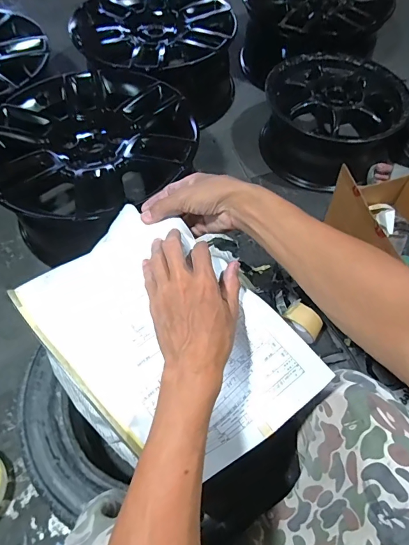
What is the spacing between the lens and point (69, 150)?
3.165 ft

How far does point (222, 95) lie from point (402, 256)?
0.825m

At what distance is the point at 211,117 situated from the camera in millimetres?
1335

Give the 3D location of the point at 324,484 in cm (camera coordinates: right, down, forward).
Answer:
(14.0, 24.8, 43.5)

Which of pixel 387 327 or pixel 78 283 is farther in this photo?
pixel 78 283

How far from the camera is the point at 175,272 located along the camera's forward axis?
1.291 ft

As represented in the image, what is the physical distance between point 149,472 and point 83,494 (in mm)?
376

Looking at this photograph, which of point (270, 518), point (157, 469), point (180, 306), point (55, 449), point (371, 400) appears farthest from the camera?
point (55, 449)

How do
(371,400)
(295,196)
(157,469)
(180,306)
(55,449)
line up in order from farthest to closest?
(295,196) > (55,449) > (371,400) > (180,306) > (157,469)

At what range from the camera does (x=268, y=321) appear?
0.427 meters

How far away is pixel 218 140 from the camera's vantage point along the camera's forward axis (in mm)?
1260

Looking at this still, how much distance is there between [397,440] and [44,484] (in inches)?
20.83

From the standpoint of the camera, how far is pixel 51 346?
0.398 meters

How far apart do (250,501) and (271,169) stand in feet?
2.993

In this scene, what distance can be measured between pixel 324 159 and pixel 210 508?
3.124 feet

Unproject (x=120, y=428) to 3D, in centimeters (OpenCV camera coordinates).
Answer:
(-8.1, 15.2, 37.5)

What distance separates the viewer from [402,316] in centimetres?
31.8

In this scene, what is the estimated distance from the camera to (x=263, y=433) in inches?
16.17

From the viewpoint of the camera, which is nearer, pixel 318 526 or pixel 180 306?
pixel 180 306

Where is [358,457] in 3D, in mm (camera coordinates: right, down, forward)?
(170, 205, 411)

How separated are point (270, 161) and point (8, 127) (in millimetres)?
717

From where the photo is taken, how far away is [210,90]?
1.302 metres

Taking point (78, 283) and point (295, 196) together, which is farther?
point (295, 196)
